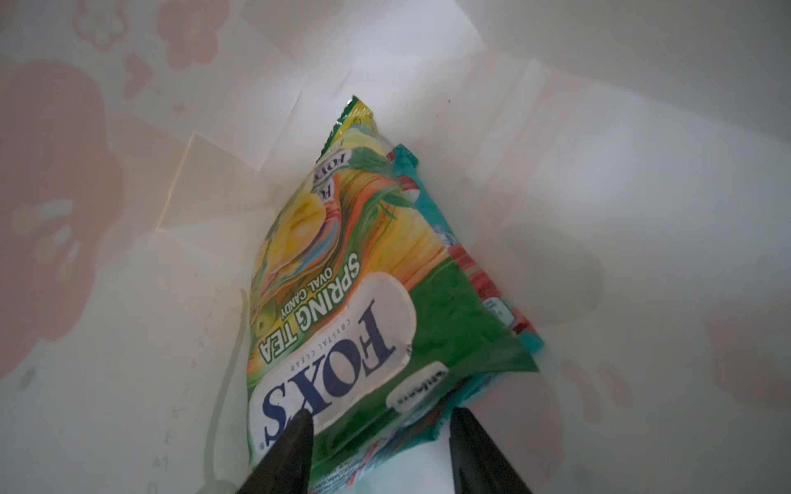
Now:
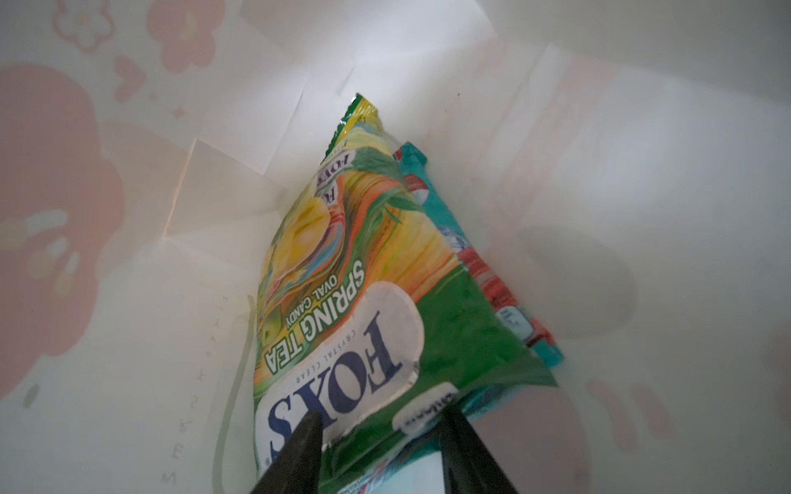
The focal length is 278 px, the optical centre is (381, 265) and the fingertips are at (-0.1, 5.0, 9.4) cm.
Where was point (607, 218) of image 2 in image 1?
[578, 218]
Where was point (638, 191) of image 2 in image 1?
[604, 194]
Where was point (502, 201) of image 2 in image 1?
[488, 202]
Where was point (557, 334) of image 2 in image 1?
[536, 322]
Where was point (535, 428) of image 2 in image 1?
[517, 408]
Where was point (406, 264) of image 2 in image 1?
[400, 256]
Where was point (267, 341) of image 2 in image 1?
[261, 332]
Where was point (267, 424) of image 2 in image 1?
[261, 410]
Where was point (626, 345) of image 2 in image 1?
[594, 329]
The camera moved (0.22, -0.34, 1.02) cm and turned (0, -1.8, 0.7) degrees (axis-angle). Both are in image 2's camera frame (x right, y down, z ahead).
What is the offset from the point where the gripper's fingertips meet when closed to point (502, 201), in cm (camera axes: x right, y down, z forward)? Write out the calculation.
Same point in image 1: (488, 202)
Lens distortion: small
With the camera's turn undone = (488, 202) rotated by (0, 1.8, -0.7) degrees = (497, 200)
Parallax in x = 497 - 502 = -5 px, too small to triangulate
Estimated depth ≈ 13.5 cm
Right of the camera ≈ 5.9 cm
Down from the camera ≈ -2.9 cm
From the fingertips = (right, down, depth) - fingertips = (5.9, -2.9, 13.5) - (-0.1, 5.0, 9.4) = (6.0, -7.9, 4.1) cm
Would closing now pinch that exact spot? no
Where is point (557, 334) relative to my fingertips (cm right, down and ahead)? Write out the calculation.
Same point in image 1: (536, 322)
Lens distortion: small, but non-square pixels can throw off triangulation
Estimated depth ≈ 11.7 cm
Right of the camera ≈ 7.5 cm
Down from the camera ≈ 2.7 cm
From the fingertips = (right, down, depth) - fingertips = (7.5, 2.7, 11.7) - (-0.1, 5.0, 9.4) = (7.6, -2.3, 2.3) cm
Would closing now pinch that exact spot? no
